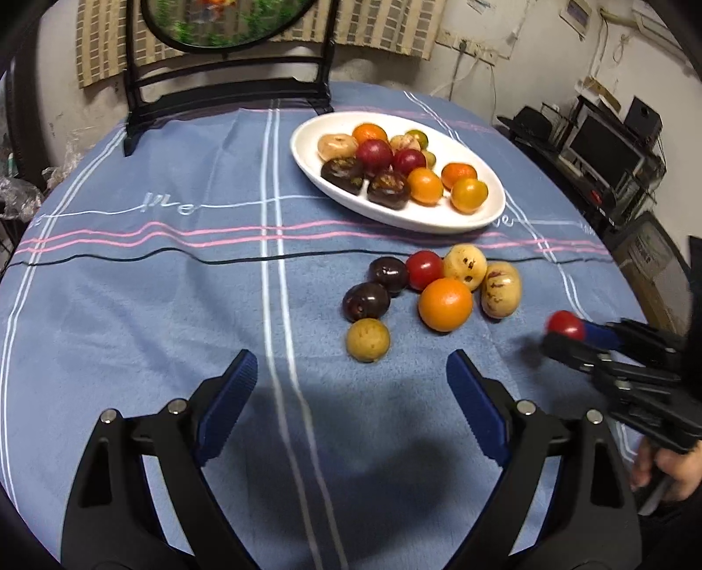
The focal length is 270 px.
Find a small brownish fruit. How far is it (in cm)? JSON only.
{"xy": [368, 340], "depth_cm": 15.1}
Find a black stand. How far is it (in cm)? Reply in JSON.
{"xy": [228, 92], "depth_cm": 33.9}
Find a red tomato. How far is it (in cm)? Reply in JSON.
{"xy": [566, 325], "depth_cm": 13.4}
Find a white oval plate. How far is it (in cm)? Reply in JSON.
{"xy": [491, 210], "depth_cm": 25.3}
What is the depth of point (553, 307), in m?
0.22
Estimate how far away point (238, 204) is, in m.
0.23
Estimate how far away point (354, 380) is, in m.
0.16
